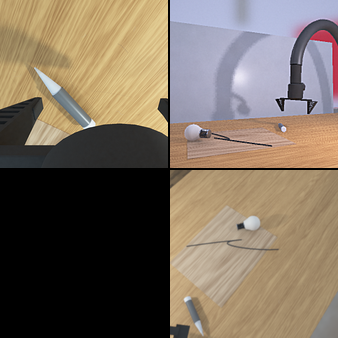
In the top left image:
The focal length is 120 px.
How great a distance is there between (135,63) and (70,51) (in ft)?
0.275

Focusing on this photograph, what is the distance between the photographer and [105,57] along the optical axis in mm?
151

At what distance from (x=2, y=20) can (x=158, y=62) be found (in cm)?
19.3

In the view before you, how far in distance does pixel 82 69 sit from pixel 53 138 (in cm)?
13.5

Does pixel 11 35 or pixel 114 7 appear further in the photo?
pixel 11 35

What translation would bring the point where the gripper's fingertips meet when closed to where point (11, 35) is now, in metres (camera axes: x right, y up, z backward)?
(-0.102, 0.075, -0.046)

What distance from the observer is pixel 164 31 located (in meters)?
0.134

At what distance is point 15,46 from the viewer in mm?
156

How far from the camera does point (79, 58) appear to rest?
15.5cm

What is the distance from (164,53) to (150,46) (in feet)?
0.067

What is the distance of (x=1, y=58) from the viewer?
16.4 centimetres

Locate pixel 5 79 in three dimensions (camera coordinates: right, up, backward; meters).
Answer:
(-0.109, 0.006, -0.176)

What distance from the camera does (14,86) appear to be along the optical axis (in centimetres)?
17.9

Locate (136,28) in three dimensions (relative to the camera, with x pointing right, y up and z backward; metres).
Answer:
(0.060, 0.064, -0.135)

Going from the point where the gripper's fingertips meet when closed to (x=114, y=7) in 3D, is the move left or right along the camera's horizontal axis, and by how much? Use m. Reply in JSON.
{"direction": "right", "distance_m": 0.018}

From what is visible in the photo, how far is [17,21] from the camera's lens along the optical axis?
0.472 feet

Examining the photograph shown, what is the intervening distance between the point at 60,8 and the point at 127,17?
0.243 ft

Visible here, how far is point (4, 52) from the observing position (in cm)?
16.0

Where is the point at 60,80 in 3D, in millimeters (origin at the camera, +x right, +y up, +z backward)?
(-32, 5, -170)

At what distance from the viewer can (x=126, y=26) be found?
135 millimetres

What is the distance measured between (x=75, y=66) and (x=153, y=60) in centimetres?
10.0
